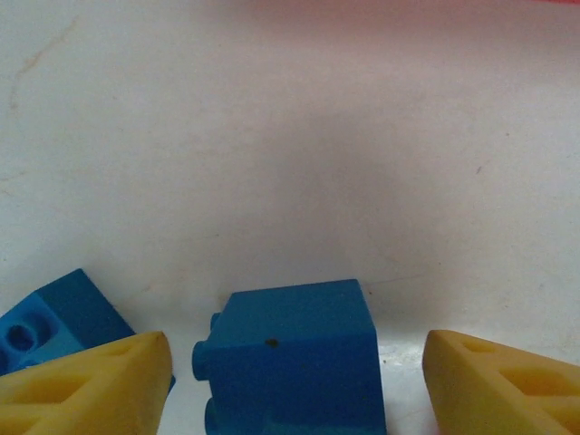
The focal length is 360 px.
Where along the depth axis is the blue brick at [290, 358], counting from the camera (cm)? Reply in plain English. In camera coordinates, the blue brick at [290, 358] has a depth of 7.8 cm.
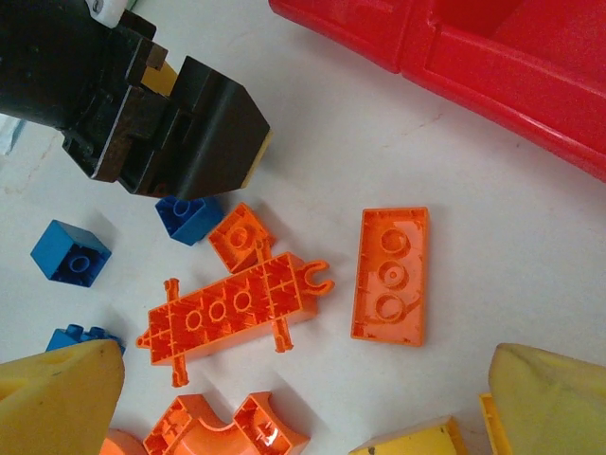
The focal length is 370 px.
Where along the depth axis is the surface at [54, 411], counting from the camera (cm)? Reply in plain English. In camera coordinates, the surface at [54, 411] has a depth of 7.1 cm.
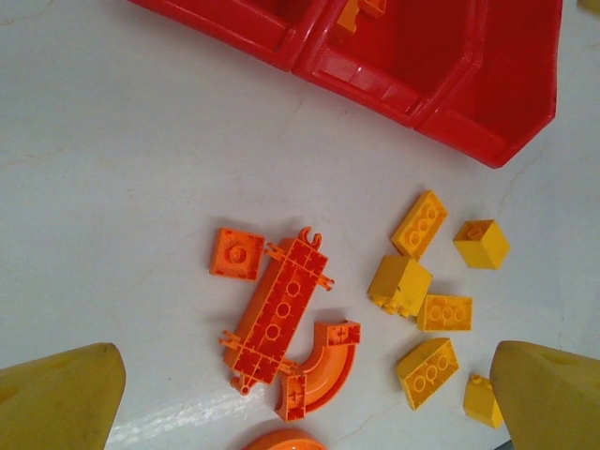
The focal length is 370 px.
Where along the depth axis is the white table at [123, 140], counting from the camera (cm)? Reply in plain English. In camera coordinates, the white table at [123, 140] has a depth of 22.6 cm.
